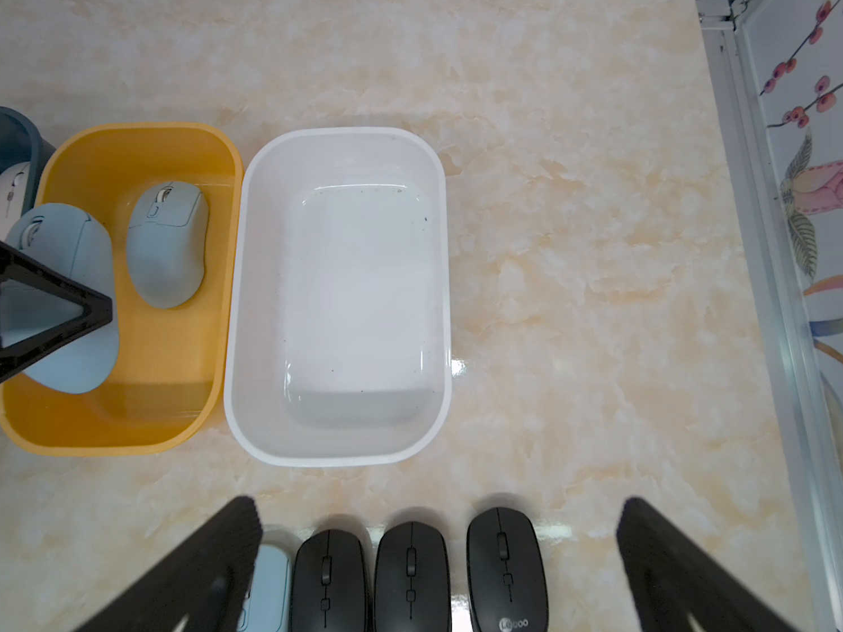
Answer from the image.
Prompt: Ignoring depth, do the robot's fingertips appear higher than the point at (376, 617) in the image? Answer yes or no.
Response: Yes

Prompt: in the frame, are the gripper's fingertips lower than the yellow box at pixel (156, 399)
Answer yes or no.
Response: Yes

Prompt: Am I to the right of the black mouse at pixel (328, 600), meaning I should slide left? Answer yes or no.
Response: Yes

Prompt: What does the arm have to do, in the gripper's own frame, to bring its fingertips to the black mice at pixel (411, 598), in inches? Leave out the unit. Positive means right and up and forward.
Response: -0.8, -8.2, 3.7

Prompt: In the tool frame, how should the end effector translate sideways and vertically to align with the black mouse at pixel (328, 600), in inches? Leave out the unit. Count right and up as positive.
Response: -3.2, -8.3

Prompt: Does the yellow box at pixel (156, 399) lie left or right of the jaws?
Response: left

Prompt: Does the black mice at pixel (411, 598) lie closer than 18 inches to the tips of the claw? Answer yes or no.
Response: Yes

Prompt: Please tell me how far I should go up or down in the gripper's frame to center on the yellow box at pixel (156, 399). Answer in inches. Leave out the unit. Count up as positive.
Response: -4.9

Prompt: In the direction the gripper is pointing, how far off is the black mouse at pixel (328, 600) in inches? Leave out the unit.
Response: 3.7

